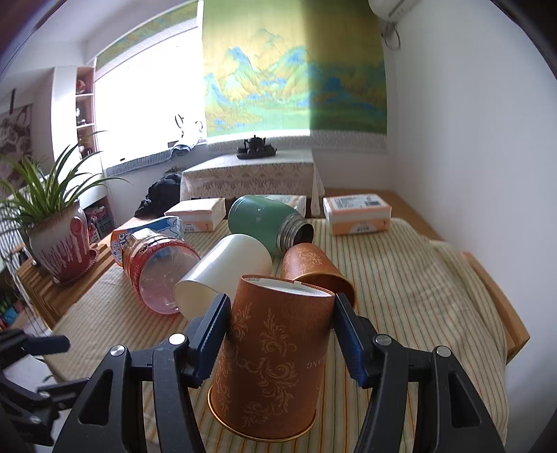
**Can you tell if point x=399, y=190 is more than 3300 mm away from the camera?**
no

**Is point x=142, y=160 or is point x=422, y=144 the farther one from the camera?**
point x=142, y=160

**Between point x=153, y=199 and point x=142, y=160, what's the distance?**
about 784 mm

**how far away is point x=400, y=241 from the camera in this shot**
about 319 mm

